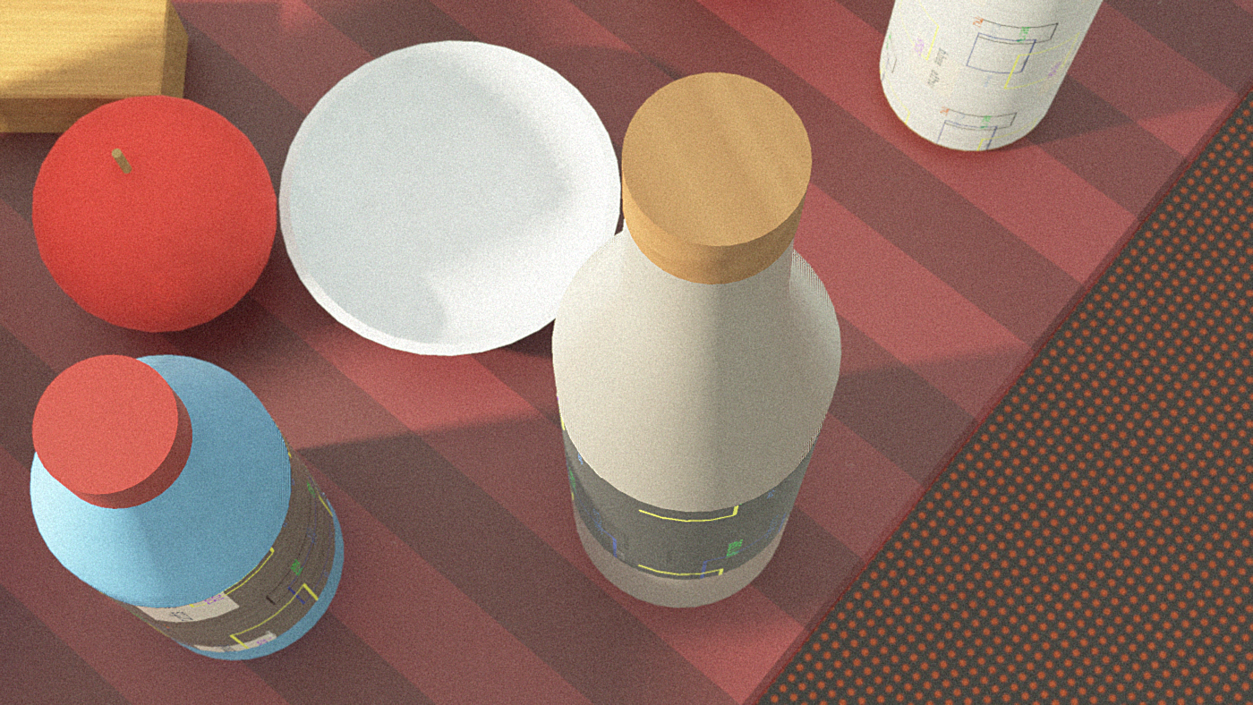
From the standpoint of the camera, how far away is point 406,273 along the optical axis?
51.8 centimetres

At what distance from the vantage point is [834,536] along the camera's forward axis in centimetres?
49.7

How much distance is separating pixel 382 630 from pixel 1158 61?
288 mm

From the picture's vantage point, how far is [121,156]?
1.500 feet

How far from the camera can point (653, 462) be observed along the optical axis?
356 millimetres

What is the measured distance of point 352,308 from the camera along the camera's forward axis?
49.7cm

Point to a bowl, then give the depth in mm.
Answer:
[447,197], 525 mm

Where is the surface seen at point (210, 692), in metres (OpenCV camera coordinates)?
(-0.113, 0.093, 0.484)

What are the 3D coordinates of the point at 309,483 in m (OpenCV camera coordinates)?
(-0.080, 0.033, 0.449)

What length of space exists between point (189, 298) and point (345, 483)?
6.9 centimetres

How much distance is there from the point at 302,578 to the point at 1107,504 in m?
0.806

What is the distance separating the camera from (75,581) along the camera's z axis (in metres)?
0.493

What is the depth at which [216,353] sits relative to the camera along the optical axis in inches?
20.24

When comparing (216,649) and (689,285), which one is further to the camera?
(216,649)

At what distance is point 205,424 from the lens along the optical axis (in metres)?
0.389

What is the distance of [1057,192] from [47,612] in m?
0.314

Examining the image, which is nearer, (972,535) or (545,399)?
(545,399)

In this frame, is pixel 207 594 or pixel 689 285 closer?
pixel 689 285
